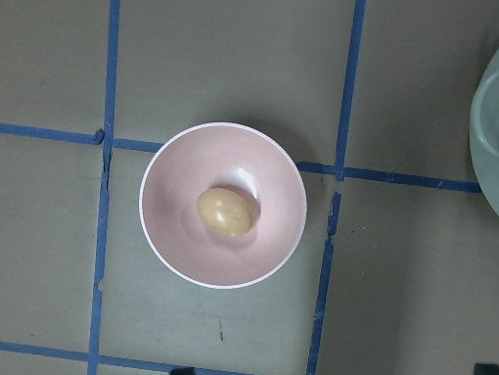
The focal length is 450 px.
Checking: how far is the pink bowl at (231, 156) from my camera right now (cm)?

45.0

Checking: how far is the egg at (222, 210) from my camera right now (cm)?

43.5

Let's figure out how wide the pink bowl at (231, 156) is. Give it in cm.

14.8

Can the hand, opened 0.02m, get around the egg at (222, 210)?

No

